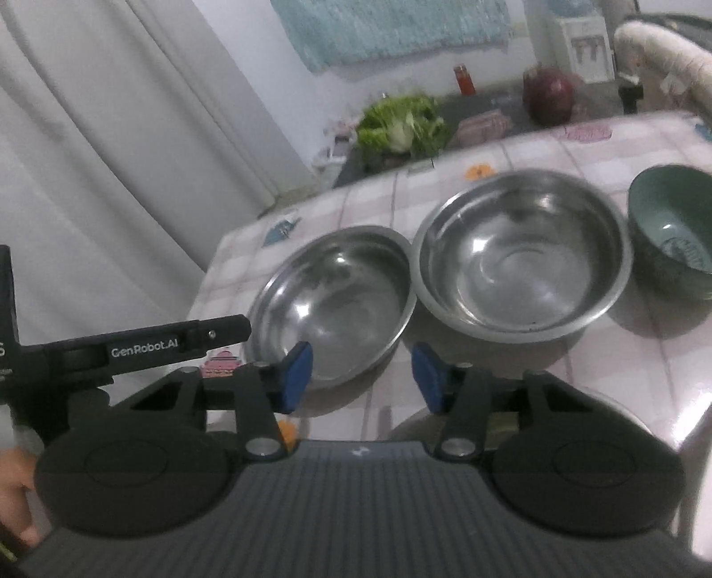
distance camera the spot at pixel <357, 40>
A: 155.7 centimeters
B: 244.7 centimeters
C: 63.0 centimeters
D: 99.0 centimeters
A
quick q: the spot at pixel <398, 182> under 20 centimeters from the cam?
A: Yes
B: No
B
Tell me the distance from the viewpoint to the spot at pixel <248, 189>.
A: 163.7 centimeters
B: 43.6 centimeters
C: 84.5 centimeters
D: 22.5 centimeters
A
